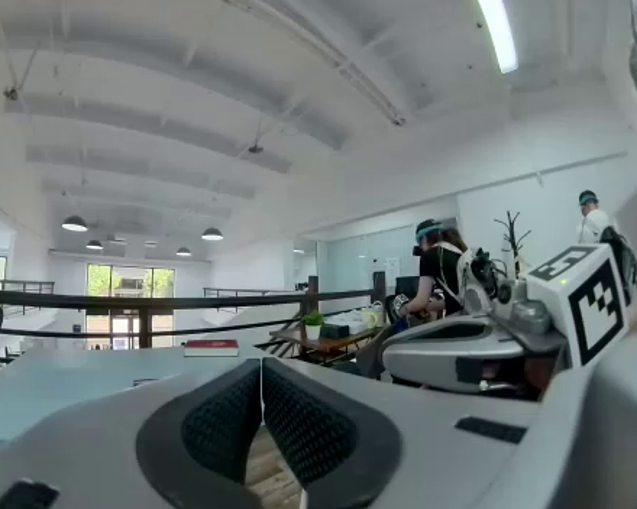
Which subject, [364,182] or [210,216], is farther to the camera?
[210,216]

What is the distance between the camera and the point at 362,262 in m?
5.950

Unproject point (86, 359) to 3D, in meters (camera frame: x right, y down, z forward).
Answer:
(-1.018, 0.498, 0.571)

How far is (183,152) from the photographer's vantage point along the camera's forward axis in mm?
3761

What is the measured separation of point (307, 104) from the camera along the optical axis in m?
3.170

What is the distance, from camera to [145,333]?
3.463 feet

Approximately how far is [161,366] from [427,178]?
12.909 ft

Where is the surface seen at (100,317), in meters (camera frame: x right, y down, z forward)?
(-6.073, 1.868, 4.103)

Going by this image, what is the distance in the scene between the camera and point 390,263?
220.68 inches

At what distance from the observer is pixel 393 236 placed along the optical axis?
5647mm

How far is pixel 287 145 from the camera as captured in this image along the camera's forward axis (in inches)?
169.22

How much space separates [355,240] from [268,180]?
2.873 metres

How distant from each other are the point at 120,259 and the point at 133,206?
1.691 metres

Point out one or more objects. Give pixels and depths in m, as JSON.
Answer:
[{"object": "table", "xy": [76, 385], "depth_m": 0.369}, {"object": "red book", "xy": [212, 349], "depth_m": 0.973}]

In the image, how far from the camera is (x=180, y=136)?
3.195 meters

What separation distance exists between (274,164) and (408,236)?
369.1 cm

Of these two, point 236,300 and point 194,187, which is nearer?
point 236,300
